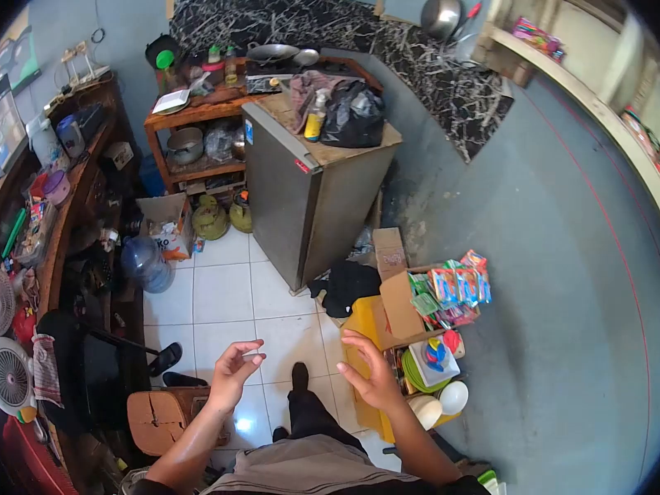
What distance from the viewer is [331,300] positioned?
1.506 m

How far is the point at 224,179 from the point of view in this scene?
5.259 feet

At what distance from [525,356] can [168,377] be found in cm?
183.6

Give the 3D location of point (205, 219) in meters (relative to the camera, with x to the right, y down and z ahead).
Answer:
(-0.827, -0.191, 1.547)

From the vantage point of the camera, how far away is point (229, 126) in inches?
55.30

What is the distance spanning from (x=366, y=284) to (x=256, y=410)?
3.526 feet

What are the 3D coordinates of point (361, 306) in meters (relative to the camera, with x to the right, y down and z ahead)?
(0.152, 0.278, 1.180)

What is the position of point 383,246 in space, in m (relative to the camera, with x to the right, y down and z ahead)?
(0.317, -0.004, 1.485)

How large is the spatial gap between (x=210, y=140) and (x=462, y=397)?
2002 millimetres

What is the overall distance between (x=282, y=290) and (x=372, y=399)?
139.4 cm

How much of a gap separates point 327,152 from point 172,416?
45.36 inches

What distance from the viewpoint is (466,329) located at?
101.7 cm

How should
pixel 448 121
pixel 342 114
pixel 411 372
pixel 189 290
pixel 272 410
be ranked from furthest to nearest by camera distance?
pixel 189 290 > pixel 272 410 > pixel 448 121 > pixel 411 372 > pixel 342 114

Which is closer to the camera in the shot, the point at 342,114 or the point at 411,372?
the point at 342,114

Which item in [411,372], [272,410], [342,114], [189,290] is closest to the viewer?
[342,114]

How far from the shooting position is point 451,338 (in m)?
1.014

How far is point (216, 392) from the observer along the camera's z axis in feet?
1.092

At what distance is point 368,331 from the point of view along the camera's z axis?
1.083 metres

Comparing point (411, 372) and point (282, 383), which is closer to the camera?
point (411, 372)

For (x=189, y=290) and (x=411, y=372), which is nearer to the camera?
(x=411, y=372)

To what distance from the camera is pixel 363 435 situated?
1.234 meters

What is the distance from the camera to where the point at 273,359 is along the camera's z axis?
1.410 m

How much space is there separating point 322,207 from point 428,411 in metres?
0.928
